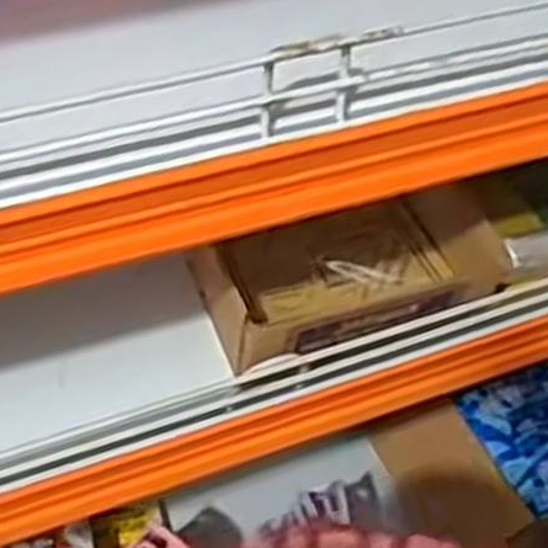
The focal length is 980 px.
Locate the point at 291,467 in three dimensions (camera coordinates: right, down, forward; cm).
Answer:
(1.4, 18.3, 97.5)

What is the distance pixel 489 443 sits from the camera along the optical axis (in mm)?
921

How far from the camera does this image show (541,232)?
57.5 centimetres

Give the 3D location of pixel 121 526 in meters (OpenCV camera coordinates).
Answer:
(-0.139, 0.226, 0.906)

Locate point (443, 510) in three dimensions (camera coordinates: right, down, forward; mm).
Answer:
(153, 214, 953)

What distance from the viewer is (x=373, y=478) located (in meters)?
0.99

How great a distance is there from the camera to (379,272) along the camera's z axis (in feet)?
1.92

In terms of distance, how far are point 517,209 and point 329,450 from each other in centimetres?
45.7

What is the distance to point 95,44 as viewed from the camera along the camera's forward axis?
60.6 cm

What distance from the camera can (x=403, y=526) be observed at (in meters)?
0.98

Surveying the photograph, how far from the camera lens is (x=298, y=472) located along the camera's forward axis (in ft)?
3.21

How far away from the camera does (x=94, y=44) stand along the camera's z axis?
1.986 feet

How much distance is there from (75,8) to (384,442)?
1.751 ft

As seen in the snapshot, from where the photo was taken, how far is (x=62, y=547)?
820mm
